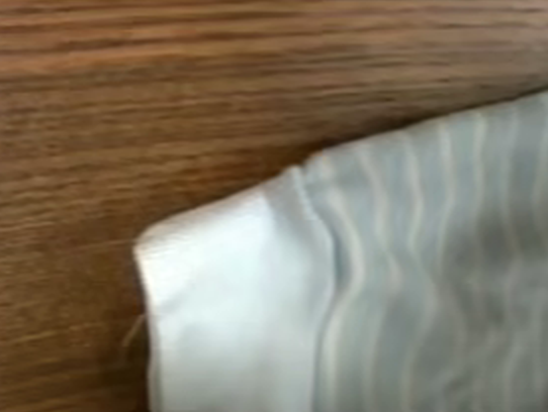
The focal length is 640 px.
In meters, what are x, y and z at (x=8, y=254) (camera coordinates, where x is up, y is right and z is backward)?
(-0.009, -0.046, -0.116)

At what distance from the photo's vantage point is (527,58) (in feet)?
0.47

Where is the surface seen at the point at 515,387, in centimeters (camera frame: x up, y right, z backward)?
(-4.6, 6.1, -15.6)

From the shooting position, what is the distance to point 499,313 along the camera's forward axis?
0.15m

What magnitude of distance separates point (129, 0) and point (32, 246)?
0.05 metres

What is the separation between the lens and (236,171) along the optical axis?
12.6cm

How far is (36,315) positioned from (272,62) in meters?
0.06

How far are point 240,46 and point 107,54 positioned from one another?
2.4 centimetres

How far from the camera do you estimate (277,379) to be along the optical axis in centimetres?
13.5

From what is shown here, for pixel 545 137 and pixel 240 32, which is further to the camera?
pixel 545 137

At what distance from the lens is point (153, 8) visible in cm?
11.7

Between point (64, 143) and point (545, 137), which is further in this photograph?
point (545, 137)

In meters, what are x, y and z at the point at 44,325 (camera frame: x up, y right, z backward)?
(-0.022, -0.042, -0.120)

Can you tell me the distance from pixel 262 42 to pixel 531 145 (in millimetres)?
67

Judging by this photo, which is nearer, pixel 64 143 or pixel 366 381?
pixel 64 143

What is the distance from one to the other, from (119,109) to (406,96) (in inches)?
2.28

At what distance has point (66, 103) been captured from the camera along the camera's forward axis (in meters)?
0.12

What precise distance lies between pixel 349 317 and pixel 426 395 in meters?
0.03

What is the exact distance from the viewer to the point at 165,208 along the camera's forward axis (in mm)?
124

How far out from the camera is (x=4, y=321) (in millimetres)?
117

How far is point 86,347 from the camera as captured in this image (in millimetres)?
123
